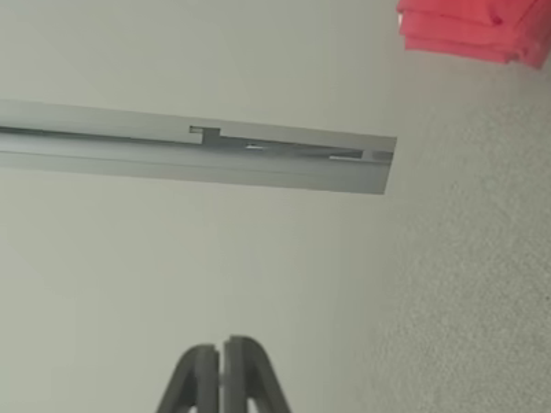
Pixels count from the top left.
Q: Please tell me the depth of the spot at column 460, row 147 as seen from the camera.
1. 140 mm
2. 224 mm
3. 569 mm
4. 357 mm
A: 4
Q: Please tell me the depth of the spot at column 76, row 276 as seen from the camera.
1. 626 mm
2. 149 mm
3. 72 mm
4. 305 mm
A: 1
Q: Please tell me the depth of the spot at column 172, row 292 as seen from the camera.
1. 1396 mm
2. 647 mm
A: 2
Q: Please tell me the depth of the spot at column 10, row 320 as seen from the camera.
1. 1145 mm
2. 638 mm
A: 2
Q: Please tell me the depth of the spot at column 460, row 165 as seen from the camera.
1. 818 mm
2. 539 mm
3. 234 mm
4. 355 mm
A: 4
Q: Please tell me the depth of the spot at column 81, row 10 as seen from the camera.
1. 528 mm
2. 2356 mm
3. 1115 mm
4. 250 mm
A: 1
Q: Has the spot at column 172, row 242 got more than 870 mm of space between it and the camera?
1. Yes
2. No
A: 2
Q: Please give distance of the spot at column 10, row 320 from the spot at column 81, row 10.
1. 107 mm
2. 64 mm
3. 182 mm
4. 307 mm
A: 4
